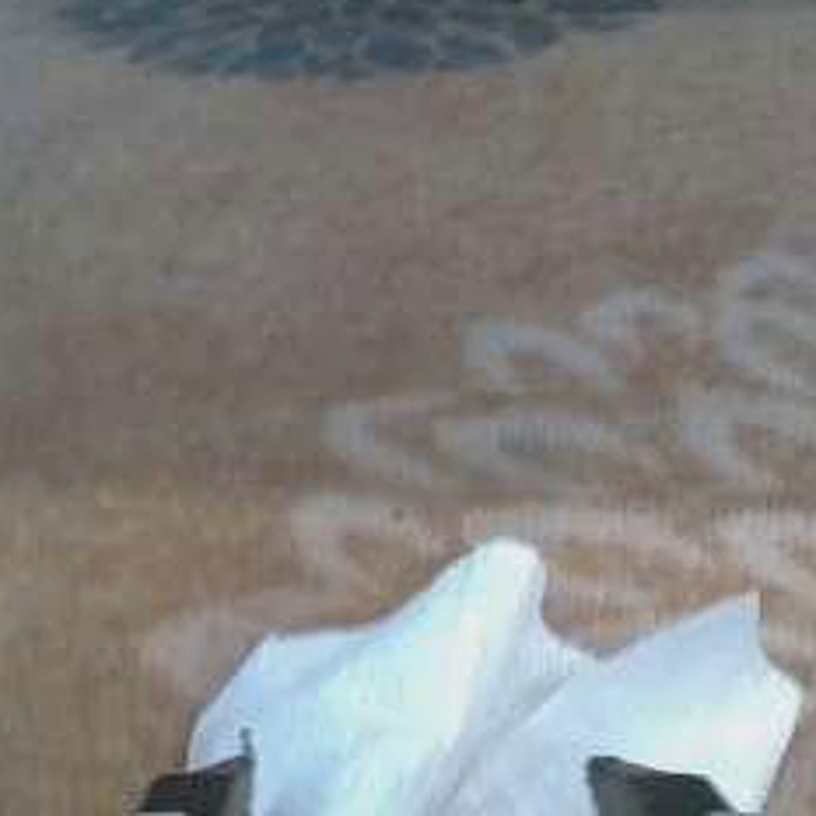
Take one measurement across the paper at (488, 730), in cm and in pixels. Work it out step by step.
True size: about 12.2 cm
Opposite edges: (194, 730), (789, 730)
Apparent size = 789 - 194 = 595 px
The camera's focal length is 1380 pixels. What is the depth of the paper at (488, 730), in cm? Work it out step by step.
Depth = focal length * true size / apparent size = 1380 * 12.2 / 595 = 28.3 cm
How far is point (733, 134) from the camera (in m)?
0.538
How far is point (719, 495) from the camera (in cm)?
35.0
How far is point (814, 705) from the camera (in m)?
0.288
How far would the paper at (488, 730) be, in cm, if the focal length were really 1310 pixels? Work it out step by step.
Depth = focal length * true size / apparent size = 1310 * 12.2 / 595 = 26.9 cm
